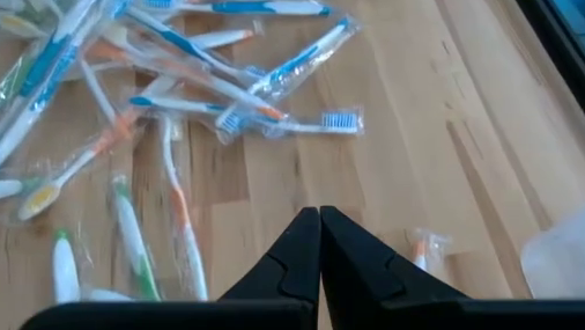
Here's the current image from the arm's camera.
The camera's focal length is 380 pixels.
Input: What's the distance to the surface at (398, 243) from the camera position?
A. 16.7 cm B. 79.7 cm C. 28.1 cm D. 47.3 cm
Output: C. 28.1 cm
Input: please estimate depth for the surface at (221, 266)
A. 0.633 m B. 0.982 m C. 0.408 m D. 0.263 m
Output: D. 0.263 m
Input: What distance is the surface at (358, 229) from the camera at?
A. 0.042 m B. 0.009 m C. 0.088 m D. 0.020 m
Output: C. 0.088 m
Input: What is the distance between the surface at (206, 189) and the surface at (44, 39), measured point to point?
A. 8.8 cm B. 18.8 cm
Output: B. 18.8 cm
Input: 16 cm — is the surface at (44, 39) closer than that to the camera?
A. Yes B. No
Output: B. No
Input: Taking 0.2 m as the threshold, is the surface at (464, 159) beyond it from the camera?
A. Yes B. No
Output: A. Yes
